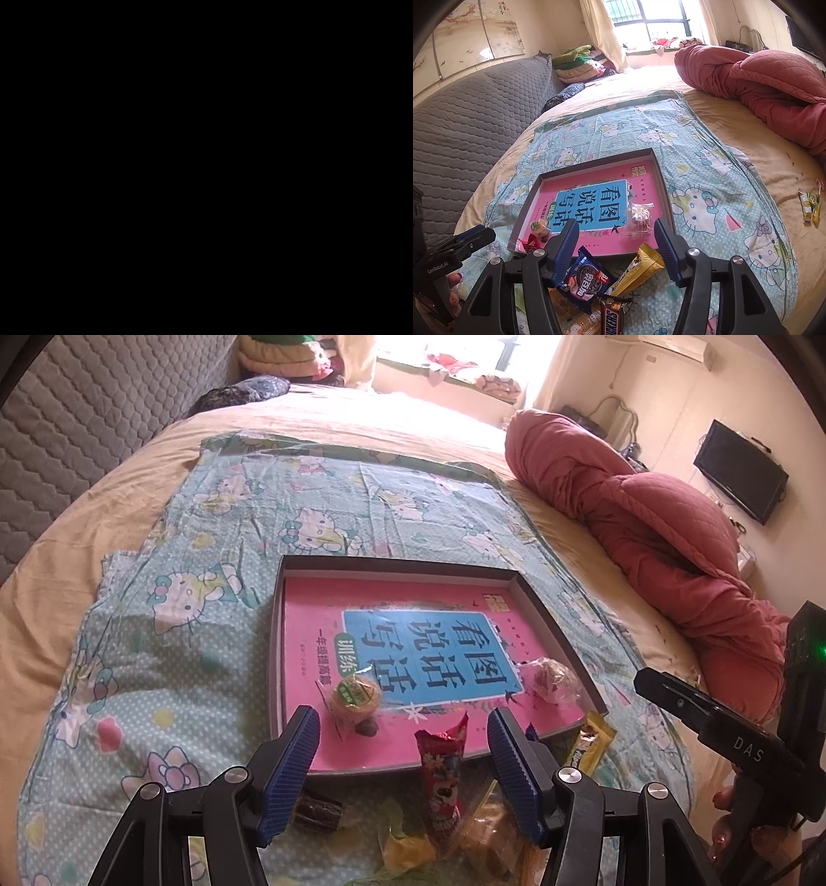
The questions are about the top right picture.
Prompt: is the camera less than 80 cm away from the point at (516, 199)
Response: yes

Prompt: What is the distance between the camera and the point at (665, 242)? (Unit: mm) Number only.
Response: 93

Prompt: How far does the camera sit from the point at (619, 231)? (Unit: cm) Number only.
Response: 25

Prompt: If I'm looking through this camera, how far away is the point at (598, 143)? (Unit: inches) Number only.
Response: 19

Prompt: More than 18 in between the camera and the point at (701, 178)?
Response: no

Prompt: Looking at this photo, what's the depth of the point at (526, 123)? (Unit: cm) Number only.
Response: 93

